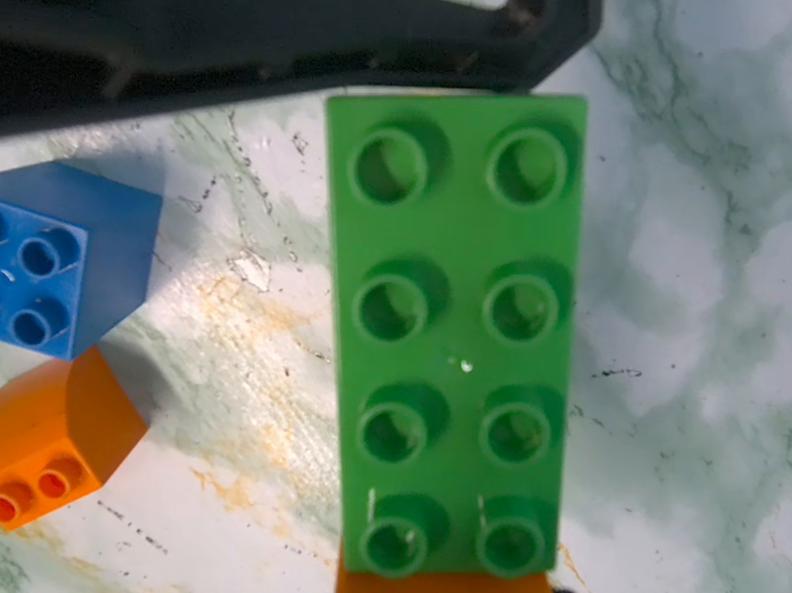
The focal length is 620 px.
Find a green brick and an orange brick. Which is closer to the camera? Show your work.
Green brick: pixel (452, 176), depth ≈ 7.2 cm
Orange brick: pixel (60, 428), depth ≈ 16.0 cm
Comparison: 7.2 < 16.0
Closer: green brick
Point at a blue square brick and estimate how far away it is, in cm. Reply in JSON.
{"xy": [47, 233], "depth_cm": 13.5}
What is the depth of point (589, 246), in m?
0.17
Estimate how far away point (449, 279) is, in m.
0.08
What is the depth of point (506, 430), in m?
0.08
